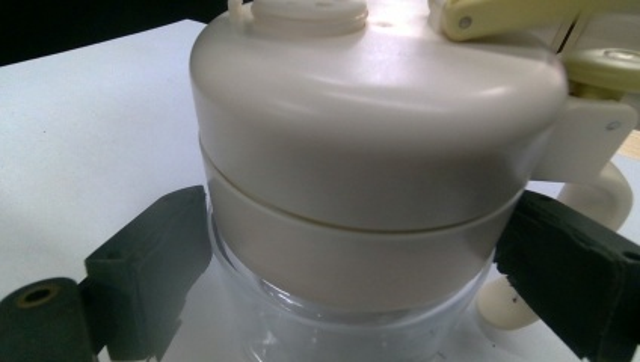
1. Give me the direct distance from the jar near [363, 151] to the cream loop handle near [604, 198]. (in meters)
About 0.066 m apart.
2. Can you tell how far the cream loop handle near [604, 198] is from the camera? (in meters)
The depth is 0.073 m.
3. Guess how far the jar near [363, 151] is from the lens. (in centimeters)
Maybe 4.3 cm.
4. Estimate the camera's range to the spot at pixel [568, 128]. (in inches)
Close to 2.3 in.
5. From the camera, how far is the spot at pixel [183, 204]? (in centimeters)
Roughly 7.4 cm from the viewpoint.
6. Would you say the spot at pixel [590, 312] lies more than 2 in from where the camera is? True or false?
true
